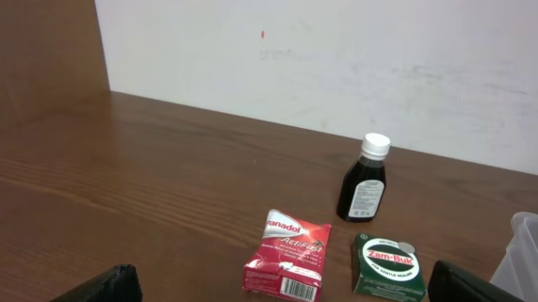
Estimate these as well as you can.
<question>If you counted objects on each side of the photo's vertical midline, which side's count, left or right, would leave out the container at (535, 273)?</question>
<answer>left</answer>
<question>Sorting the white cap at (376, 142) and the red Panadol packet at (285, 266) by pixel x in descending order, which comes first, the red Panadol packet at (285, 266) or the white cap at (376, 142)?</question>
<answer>the white cap</answer>
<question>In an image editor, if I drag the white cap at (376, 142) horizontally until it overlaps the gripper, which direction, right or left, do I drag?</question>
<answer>left</answer>
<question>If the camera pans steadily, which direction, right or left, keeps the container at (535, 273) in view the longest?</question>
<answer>right</answer>
